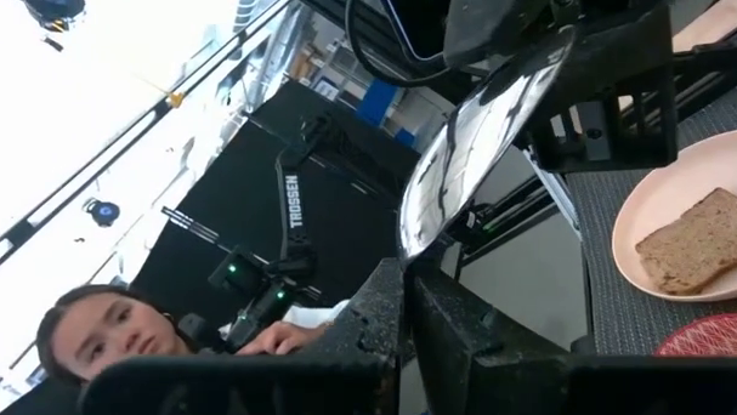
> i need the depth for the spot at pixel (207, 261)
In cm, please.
The range from the camera to the spot at pixel (207, 261) is 210.1 cm.
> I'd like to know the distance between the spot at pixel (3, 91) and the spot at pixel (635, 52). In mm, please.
A straight line from the spot at pixel (3, 91) to the spot at pixel (635, 52) would be 3397 mm long.
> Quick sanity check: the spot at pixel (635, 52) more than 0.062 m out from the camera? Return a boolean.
true
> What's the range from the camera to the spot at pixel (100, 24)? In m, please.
In camera coordinates, the spot at pixel (100, 24) has a depth of 2.653 m.
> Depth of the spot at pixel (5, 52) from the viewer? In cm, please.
The depth of the spot at pixel (5, 52) is 239.5 cm.
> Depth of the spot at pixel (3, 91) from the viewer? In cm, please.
The spot at pixel (3, 91) has a depth from the camera of 242.5 cm.
